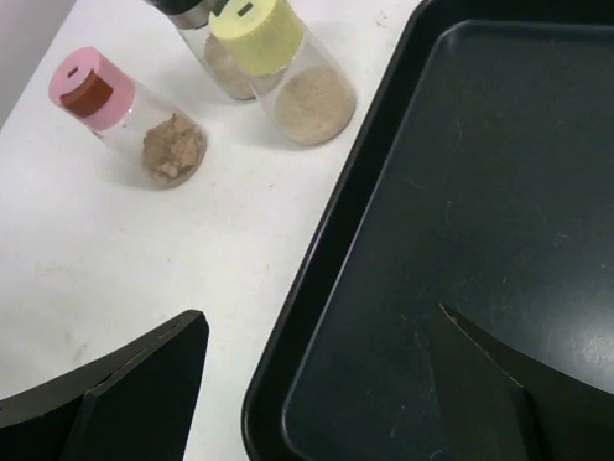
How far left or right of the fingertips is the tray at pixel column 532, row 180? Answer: Right by 124 millimetres.
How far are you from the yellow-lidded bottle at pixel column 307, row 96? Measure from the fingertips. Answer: ~209 millimetres.
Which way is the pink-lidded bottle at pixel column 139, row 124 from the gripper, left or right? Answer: Left.
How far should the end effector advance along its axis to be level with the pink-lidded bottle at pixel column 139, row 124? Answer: ~220 millimetres.
